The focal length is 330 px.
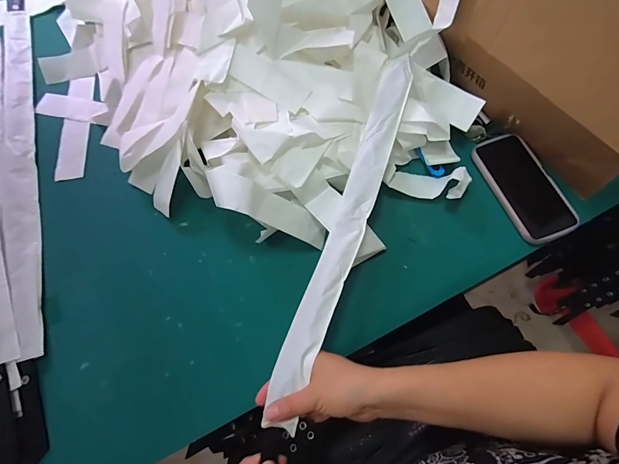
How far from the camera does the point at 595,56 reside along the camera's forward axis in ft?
1.254

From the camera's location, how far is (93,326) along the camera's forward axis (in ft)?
1.471

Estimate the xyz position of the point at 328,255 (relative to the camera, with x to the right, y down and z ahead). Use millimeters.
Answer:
(24, 30, 410)

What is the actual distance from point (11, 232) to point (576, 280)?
1119 mm

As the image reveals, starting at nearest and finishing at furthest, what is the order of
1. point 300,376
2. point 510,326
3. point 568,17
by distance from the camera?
point 300,376 → point 568,17 → point 510,326

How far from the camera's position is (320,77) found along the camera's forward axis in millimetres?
496

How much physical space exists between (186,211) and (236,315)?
17.2 cm

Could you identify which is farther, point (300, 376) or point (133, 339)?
point (133, 339)

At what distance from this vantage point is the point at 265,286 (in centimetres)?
45.2

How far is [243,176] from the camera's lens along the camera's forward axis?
428 mm

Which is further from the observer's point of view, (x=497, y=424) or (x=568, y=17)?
(x=568, y=17)

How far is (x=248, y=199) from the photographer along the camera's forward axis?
1.363 feet

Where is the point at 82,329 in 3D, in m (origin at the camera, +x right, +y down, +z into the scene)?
(-0.296, 0.129, 0.448)

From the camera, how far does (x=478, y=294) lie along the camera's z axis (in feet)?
3.818

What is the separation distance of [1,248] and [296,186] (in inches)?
16.96

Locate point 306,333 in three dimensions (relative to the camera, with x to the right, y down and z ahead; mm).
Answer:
(-2, 112, 361)

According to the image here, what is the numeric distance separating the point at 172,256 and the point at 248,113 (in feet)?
0.745

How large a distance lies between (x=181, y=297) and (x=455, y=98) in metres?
0.483

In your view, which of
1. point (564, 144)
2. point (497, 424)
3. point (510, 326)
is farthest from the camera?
point (510, 326)

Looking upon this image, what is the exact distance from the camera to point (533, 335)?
1.087 metres

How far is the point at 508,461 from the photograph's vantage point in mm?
229

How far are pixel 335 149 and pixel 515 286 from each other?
1016mm

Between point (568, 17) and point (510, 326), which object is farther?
point (510, 326)
